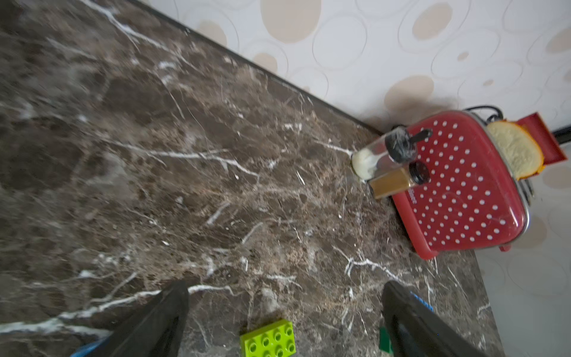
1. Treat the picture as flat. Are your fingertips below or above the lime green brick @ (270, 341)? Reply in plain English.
The fingertips appear above the lime green brick @ (270, 341) in the picture.
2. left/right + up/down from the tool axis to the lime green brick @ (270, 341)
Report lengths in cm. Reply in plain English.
The move is 1.4cm to the left and 18.1cm down.
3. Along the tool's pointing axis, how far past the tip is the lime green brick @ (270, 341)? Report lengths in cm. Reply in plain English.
That'd be 6.8cm.
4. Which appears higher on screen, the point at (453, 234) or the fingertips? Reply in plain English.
In the shot, the point at (453, 234) appears higher than the fingertips.
